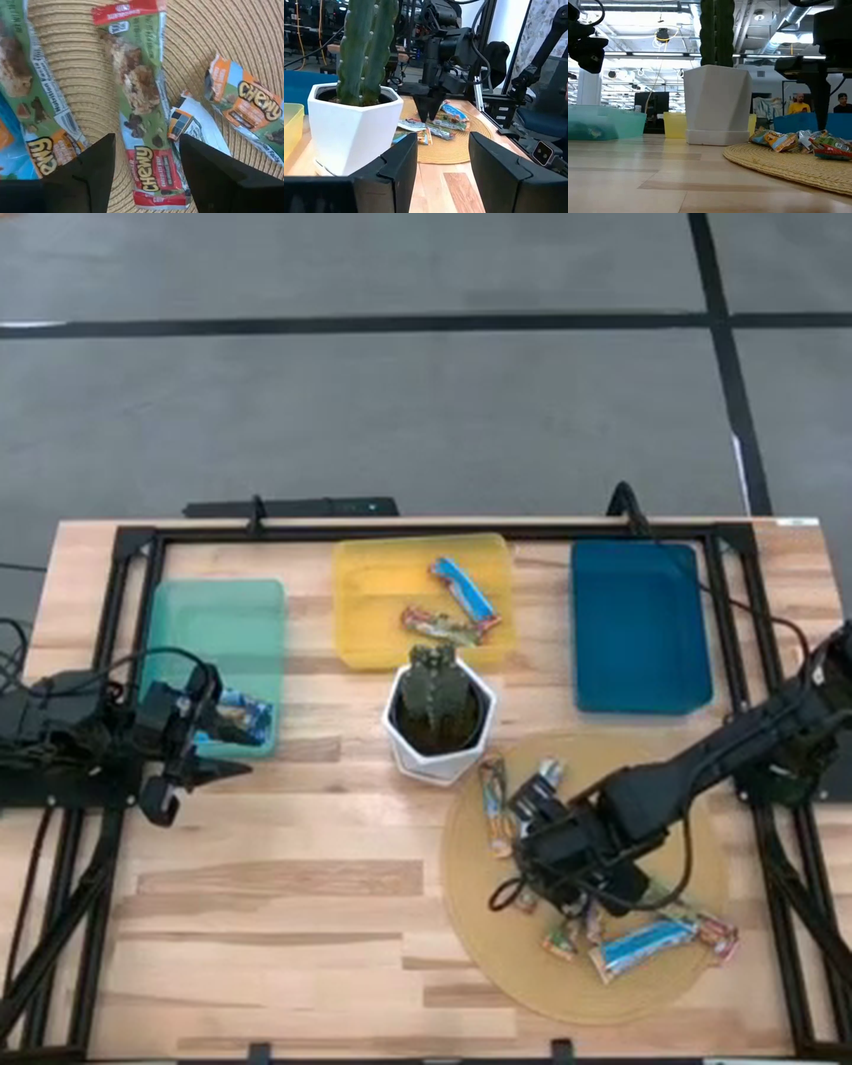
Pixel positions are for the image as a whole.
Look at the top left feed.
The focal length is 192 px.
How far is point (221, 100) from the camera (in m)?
0.125
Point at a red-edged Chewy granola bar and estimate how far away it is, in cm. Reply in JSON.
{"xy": [141, 101], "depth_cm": 11.1}
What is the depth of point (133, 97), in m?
0.111
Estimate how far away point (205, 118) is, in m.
0.127
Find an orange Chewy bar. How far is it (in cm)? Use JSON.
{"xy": [253, 112], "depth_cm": 12.5}
